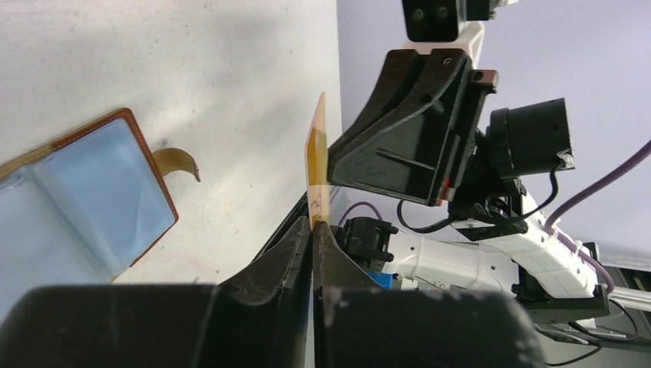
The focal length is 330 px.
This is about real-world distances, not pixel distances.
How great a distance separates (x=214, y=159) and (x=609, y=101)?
672mm

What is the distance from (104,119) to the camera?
0.219 meters

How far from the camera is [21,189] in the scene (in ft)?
0.576

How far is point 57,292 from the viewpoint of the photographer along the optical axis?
33 millimetres

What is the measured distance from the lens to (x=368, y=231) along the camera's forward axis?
0.521 m

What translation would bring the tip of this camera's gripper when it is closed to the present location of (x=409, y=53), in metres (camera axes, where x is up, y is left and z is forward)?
(0.108, -0.063, 0.074)

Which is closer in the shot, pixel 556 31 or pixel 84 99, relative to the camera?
pixel 84 99

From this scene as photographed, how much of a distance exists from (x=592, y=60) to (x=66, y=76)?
0.725m

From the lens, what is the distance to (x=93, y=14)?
8.12 inches

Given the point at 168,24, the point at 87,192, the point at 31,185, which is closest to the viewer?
the point at 31,185

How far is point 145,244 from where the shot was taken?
0.254 m

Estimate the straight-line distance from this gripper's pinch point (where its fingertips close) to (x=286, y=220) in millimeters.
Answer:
372

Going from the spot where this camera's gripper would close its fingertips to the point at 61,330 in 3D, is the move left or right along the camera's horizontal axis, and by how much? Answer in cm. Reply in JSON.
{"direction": "left", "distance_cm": 1.9}

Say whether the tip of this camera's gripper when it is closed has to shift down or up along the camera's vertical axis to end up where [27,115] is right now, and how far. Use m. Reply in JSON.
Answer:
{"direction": "up", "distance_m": 0.057}

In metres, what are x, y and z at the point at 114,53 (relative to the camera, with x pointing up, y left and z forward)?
(0.091, 0.142, 0.222)

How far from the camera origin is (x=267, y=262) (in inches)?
3.67

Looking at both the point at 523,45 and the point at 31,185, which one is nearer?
the point at 31,185

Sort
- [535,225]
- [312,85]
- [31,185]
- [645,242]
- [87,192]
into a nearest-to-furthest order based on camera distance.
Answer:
1. [31,185]
2. [87,192]
3. [535,225]
4. [312,85]
5. [645,242]

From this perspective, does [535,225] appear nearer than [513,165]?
No

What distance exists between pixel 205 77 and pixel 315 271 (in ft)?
0.906

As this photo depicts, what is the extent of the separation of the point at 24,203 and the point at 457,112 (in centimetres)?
25.8

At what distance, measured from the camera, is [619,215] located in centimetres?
68.5

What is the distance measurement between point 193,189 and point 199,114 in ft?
0.230

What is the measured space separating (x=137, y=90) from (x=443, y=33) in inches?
8.88

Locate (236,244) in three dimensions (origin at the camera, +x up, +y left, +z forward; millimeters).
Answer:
(-66, 103, 389)

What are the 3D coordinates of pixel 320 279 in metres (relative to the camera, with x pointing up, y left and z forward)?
(-0.022, 0.001, 0.081)

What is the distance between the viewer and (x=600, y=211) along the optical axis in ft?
2.273
